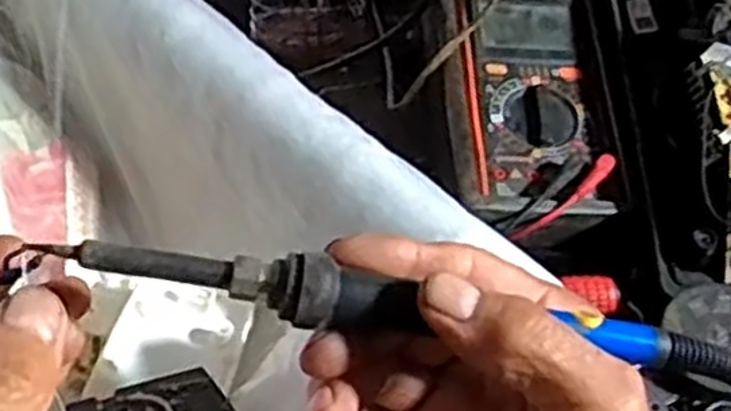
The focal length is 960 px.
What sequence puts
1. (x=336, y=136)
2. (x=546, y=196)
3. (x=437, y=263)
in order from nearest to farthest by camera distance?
(x=437, y=263) → (x=336, y=136) → (x=546, y=196)

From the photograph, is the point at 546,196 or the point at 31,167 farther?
the point at 546,196

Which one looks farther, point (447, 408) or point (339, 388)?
point (447, 408)

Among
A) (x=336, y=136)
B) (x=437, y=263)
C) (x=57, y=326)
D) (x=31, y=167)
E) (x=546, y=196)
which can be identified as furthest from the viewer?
(x=546, y=196)

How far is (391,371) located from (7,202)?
23.4cm

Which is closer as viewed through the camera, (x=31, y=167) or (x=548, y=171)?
(x=31, y=167)

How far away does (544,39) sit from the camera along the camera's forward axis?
59.8cm

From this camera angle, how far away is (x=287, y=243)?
16.26 inches

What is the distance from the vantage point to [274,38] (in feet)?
2.297

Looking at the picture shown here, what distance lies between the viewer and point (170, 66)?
44.8 centimetres

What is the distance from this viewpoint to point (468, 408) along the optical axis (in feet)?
1.037

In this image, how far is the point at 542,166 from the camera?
546 mm

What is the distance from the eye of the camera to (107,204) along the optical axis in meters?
0.490

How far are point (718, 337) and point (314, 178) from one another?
21.0cm

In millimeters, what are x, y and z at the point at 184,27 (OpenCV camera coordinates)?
(-85, -83, 452)

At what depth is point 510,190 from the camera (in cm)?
53.6

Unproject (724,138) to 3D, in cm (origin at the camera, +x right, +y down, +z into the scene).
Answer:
(18.8, -3.5, 50.2)

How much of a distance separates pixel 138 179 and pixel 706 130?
0.294 m

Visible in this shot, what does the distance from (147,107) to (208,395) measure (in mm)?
152

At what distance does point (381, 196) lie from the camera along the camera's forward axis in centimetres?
39.1

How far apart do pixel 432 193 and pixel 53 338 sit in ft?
0.602

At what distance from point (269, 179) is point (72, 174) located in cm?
12.3

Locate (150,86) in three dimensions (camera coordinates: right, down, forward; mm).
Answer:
(-102, -56, 457)
